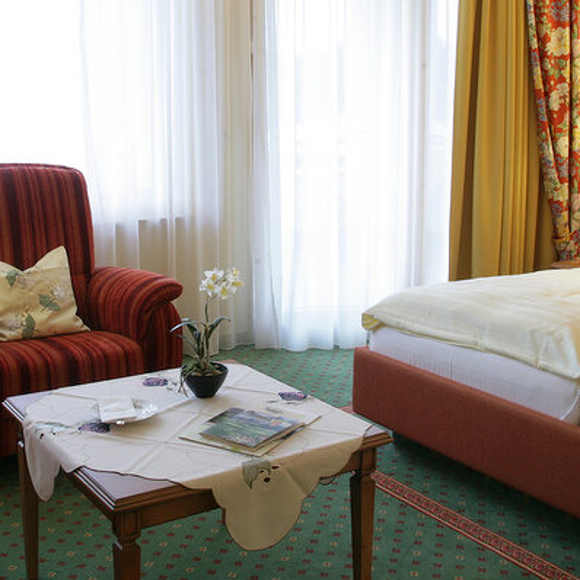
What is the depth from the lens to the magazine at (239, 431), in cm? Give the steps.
Opposite edges: (182, 435), (312, 419)
True size across the line of sight ≈ 34.3 cm
Size in pixels = sqrt((312 - 182)^2 + (435 - 419)^2) = 131 px
Focal length ≈ 820 px
Depth = focal length * true size / size in pixels = 820 * 34.3 / 131 = 214.7 cm
